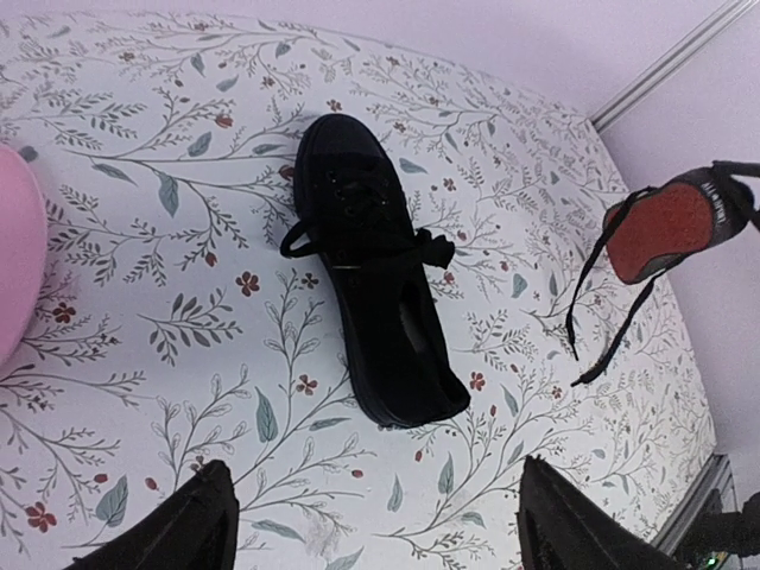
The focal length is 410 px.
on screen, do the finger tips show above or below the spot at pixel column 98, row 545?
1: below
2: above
2: above

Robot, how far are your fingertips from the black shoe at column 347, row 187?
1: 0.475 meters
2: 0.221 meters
2: 0.221 meters

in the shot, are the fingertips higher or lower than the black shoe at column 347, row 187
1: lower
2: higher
1: lower

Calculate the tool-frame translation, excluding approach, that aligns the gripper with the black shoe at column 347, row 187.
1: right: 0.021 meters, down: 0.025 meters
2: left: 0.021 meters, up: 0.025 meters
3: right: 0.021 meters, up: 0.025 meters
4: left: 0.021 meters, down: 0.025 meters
2: left: 0.021 meters, up: 0.025 meters

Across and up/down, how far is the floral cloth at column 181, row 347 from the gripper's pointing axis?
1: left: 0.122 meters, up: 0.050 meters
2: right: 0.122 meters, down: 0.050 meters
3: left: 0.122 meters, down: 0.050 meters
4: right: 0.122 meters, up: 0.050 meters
3: left: 0.122 meters, down: 0.050 meters

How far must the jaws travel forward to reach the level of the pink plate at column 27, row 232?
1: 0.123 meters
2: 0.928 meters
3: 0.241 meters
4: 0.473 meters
1: 0.123 meters

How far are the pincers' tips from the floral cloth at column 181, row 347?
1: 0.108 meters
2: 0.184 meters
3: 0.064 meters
2: 0.184 meters

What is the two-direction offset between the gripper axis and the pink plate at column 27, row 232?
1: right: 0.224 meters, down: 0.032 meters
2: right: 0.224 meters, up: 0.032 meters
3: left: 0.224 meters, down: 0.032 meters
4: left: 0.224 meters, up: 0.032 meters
4: left: 0.224 meters, up: 0.032 meters

